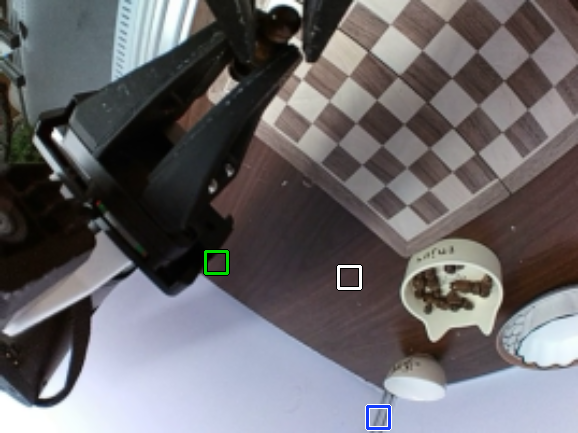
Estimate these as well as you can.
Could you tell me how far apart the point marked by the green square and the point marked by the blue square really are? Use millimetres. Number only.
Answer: 591
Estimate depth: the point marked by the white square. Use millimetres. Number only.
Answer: 424
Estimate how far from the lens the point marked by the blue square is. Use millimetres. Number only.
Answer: 642
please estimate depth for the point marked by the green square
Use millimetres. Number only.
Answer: 573
